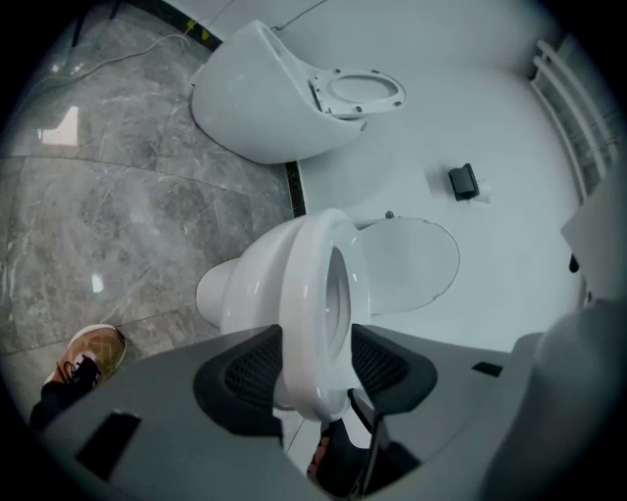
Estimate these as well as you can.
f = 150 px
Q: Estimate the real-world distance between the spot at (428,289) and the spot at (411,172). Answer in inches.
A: It's about 25.3 in.
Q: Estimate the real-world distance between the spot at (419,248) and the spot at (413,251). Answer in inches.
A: It's about 1.1 in.
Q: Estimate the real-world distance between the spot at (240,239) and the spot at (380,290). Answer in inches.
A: It's about 22.3 in.
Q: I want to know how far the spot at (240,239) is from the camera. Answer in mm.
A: It's about 551 mm away.
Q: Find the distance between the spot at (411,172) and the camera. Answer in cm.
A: Its depth is about 69.4 cm.
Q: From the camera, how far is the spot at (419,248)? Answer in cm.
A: Roughly 47.5 cm from the viewpoint.
